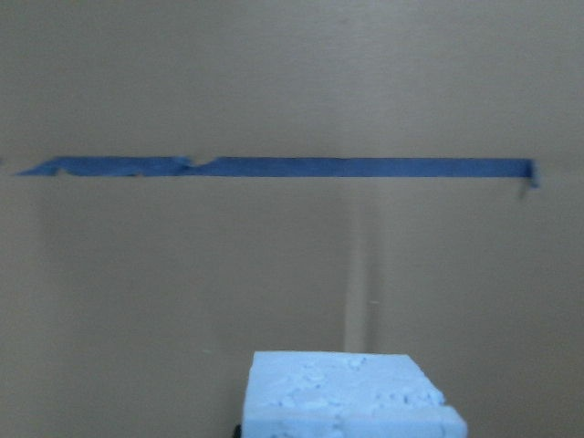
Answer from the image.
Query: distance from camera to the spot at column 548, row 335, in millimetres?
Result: 215
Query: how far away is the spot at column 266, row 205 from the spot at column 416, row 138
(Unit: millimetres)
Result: 82
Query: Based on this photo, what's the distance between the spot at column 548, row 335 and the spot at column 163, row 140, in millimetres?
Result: 217
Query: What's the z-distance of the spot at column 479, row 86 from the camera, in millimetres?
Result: 211
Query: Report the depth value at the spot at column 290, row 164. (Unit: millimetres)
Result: 207
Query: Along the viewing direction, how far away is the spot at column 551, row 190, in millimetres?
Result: 214
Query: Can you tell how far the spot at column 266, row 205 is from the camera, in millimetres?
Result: 204
